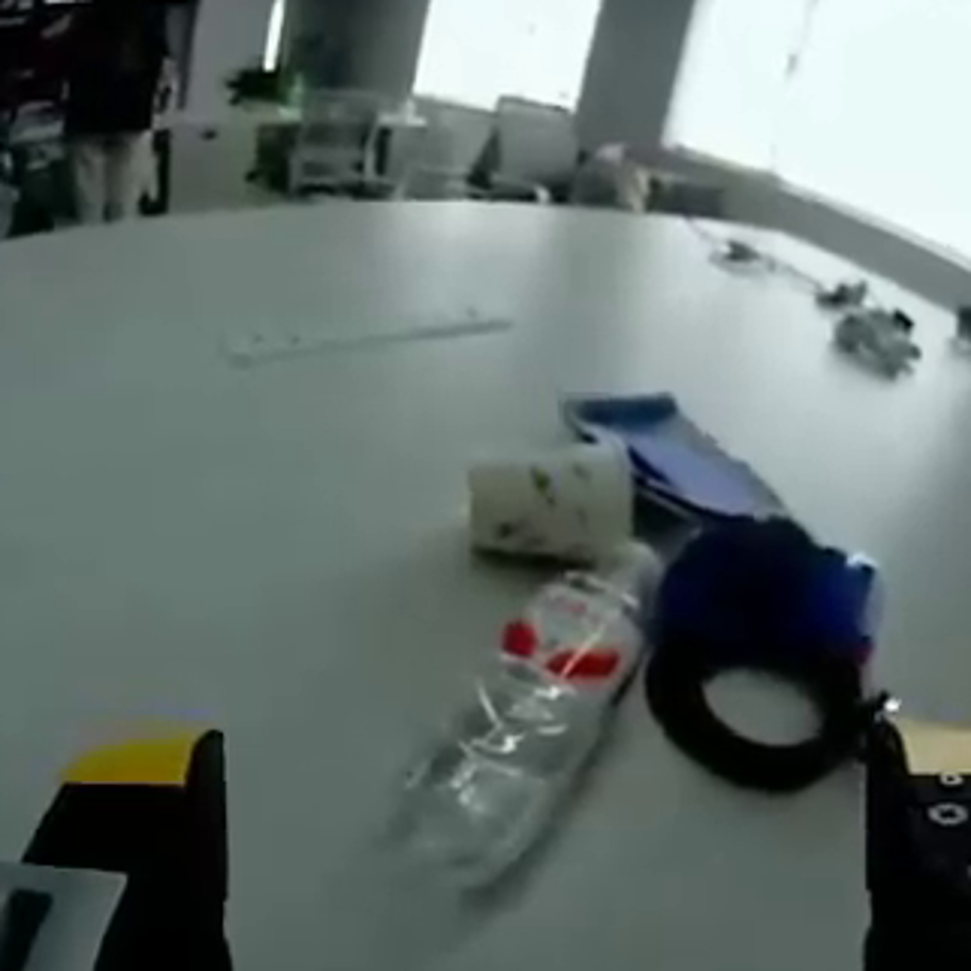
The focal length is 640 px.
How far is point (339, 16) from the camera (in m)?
4.449
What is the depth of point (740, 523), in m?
0.327
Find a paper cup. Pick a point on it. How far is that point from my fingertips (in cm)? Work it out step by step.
Where the fingertips would meet: at (513, 709), depth ≈ 12.4 cm
Paper cup: at (562, 502), depth ≈ 32.2 cm
Ahead = object depth - fingertip depth = 32.2 - 12.4 = 19.8 cm
Right of the fingertips ≈ 2.1 cm
Down from the fingertips ≈ -3.1 cm
Distance = sqrt(ahead^2 + right^2 + down^2) = sqrt(19.8^2 + 2.1^2 + (-3.1)^2) = 20.2 cm
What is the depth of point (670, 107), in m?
2.599
